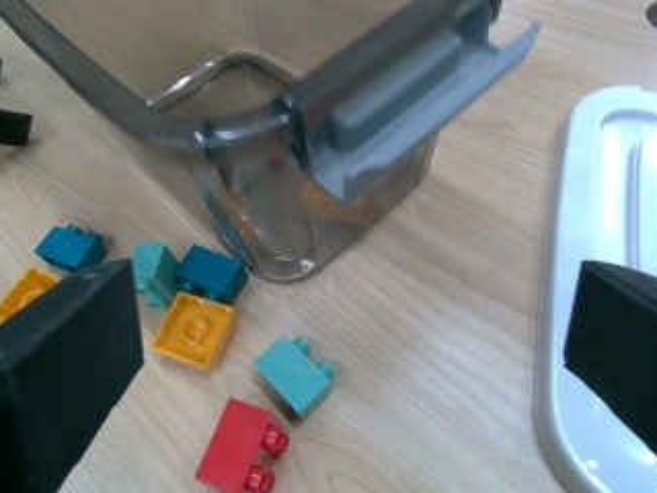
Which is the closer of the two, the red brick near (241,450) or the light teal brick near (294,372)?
red brick
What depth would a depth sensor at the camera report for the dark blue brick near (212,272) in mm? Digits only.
226
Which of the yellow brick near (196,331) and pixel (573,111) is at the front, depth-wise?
yellow brick near (196,331)
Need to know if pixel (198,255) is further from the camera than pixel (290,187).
yes
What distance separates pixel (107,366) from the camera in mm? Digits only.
76
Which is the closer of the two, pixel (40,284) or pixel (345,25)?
pixel (40,284)
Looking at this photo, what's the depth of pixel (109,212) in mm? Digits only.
274
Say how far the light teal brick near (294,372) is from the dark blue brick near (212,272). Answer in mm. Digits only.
69
